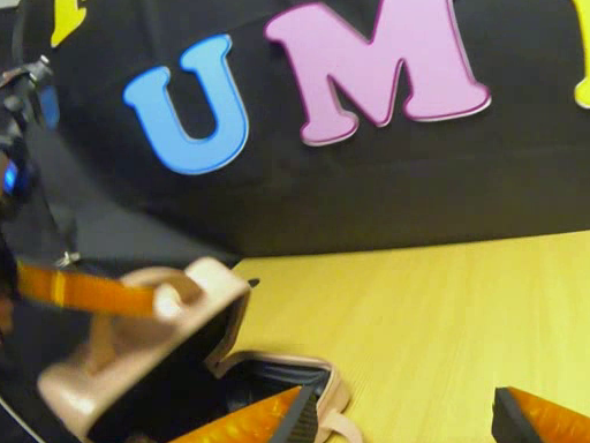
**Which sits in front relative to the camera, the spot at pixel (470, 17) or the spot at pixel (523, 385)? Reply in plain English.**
The spot at pixel (523, 385) is nearer the lens.

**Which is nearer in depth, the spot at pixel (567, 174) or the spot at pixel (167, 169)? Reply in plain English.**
The spot at pixel (567, 174) is nearer.

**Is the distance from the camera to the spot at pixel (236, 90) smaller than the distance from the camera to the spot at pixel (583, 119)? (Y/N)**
N.

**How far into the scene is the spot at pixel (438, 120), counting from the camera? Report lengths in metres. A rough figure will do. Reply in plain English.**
Roughly 0.60 metres.

